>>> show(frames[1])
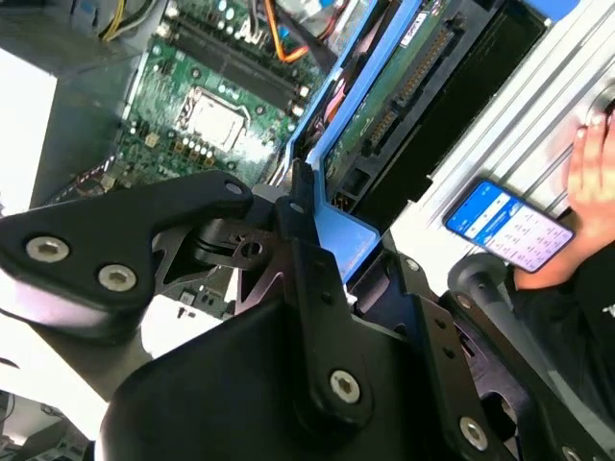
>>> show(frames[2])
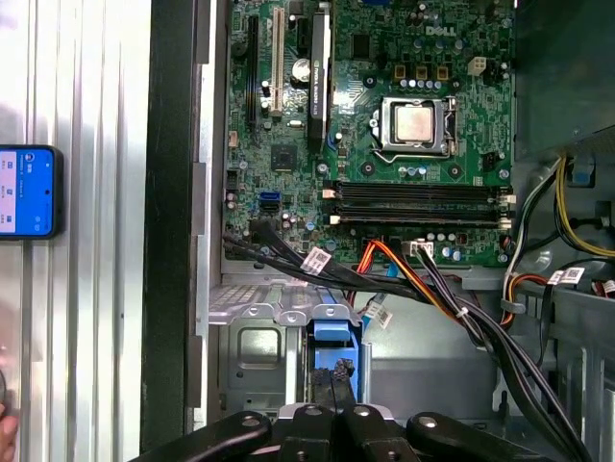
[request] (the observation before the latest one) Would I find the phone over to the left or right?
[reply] right
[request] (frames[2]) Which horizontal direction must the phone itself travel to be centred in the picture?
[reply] right
